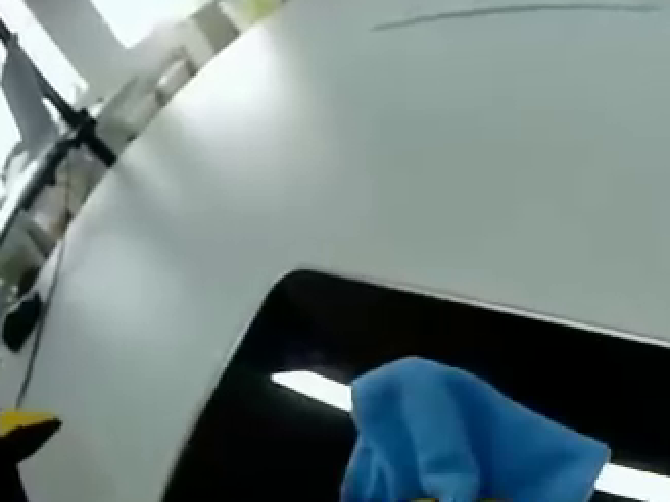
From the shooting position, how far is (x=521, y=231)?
17.7 cm

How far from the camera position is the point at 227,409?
19.5cm

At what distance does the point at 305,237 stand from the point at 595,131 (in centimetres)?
17.1

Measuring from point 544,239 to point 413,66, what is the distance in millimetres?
224

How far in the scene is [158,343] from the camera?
26.8 centimetres

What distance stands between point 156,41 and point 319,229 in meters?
4.98

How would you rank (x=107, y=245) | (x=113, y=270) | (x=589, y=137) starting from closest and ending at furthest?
(x=589, y=137) < (x=113, y=270) < (x=107, y=245)

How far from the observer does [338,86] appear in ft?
1.22

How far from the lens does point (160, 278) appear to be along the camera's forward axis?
31.8 centimetres

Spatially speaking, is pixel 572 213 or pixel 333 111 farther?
pixel 333 111

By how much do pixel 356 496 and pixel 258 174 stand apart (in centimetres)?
26.3

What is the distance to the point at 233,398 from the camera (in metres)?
0.20

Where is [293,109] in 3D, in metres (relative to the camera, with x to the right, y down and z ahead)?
(-0.043, -0.132, 0.387)

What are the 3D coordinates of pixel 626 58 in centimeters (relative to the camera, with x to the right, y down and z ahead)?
(18.3, -14.1, 22.2)

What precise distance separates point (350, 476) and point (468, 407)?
0.145 ft

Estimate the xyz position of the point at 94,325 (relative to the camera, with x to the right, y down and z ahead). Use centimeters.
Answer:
(-22.2, 5.7, 34.4)

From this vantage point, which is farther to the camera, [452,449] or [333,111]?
[333,111]

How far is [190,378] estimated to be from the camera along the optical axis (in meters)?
0.23

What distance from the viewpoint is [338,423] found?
0.16 metres

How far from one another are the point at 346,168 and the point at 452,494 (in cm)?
21.5

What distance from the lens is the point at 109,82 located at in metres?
3.96

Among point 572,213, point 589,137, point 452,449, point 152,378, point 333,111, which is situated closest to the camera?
point 452,449

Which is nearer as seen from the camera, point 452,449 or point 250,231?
point 452,449
